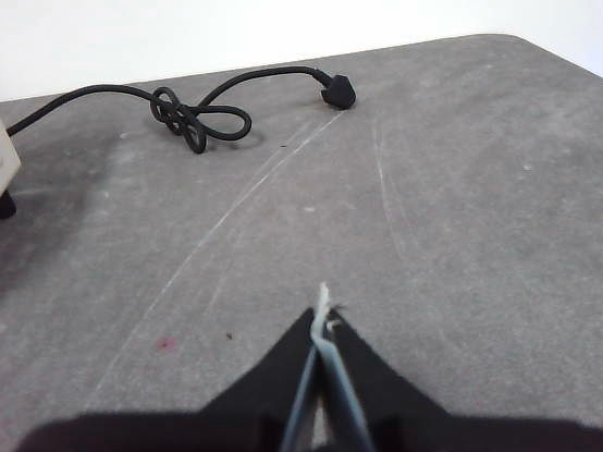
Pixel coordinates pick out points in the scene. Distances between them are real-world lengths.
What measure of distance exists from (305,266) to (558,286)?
157mm

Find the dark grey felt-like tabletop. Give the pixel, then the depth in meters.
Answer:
[477, 217], 0.355 meters

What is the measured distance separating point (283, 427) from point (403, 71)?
630 mm

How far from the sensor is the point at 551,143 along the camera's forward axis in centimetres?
43.6

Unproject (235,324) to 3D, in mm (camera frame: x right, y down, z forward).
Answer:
(-39, 58, 292)

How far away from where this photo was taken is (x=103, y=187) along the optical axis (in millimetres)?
456

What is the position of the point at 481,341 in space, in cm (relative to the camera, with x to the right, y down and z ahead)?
(9.7, 6.2, 26.1)

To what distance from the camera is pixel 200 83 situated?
2.266 ft

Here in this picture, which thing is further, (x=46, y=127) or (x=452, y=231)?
(x=46, y=127)

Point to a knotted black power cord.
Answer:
[188,118]

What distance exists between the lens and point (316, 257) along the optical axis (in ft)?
1.105

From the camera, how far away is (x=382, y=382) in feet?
0.287

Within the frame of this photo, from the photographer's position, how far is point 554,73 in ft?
1.899

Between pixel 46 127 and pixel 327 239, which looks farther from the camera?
pixel 46 127

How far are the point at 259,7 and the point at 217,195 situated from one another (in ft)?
1.266

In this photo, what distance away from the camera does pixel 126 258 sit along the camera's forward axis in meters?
0.359

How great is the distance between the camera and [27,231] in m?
0.404

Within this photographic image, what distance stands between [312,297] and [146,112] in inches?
15.92

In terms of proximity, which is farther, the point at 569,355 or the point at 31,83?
the point at 31,83
